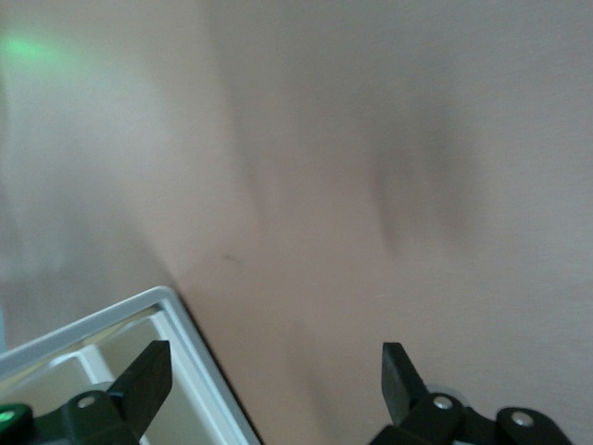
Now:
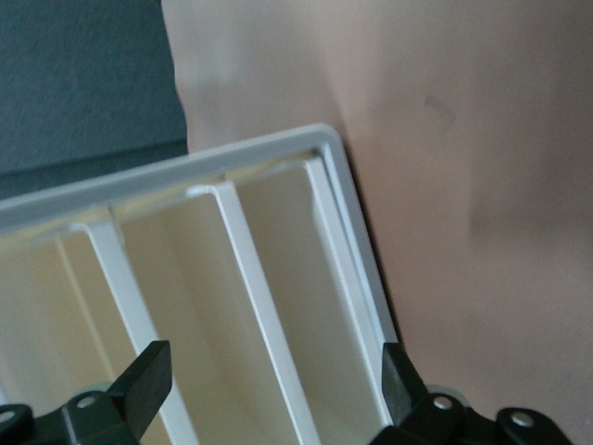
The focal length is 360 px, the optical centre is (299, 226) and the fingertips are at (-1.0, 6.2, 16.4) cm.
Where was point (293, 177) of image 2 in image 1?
[142, 328]
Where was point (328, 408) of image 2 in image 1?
out of view
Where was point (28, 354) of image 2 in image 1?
out of view
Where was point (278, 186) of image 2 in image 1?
[130, 341]
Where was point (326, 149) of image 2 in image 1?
[166, 302]
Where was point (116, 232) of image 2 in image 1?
out of view
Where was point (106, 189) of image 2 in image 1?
out of view
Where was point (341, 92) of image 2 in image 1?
[169, 261]
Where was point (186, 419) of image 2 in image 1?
out of view
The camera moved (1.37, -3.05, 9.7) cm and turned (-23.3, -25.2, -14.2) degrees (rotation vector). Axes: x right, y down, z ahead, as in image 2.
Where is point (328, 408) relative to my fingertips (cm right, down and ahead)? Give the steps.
Match in image 1: out of view, so can't triangulate
Depth by eye ≈ 34.8 cm
Right of the camera = (x − centre x) × depth / focal length = (328 − 299) × 34.8 / 360 = 2.8 cm
Down from the camera = (y − centre y) × depth / focal length = (408 − 226) × 34.8 / 360 = 17.6 cm
Offset = (right, down, depth) − fingertips = (2.8, 17.6, 34.8) − (-1.0, 6.2, 16.4) = (3.8, 11.4, 18.4) cm
If I closed now, would that point be between the fingertips? no
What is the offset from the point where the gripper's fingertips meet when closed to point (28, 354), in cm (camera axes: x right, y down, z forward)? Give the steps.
Match in image 1: out of view, so can't triangulate
Depth by eye ≈ 21.0 cm
Right of the camera ≈ -16.0 cm
Down from the camera ≈ 7.6 cm
Offset = (right, down, depth) − fingertips = (-16.0, 7.6, 21.0) − (-1.0, 6.2, 16.4) = (-15.0, 1.4, 4.6) cm
If I closed now, would that point be between the fingertips? no
